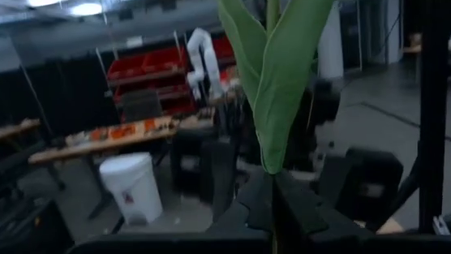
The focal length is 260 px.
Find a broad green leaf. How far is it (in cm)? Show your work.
Position in the image: (290, 49)
Edge pixels: (263, 67), (308, 82)
Size in the image = √((308 − 263)² + (82 − 67)²) = 47 px
Physical size ≈ 1.8 cm
Distance from the camera = focal length × physical size ÷ size in the image = 260 × 1.8 ÷ 47 = 10.0 cm
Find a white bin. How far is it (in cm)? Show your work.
Position in the image: (126, 170)
Edge pixels: (123, 155), (138, 223)
Size in the image = √((138 − 123)² + (223 − 155)²) = 70 px
Physical size ≈ 66.5 cm
Distance from the camera = focal length × physical size ÷ size in the image = 260 × 66.5 ÷ 70 = 247.0 cm
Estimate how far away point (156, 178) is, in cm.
327.7
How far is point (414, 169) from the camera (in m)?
0.568
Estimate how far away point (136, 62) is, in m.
3.804
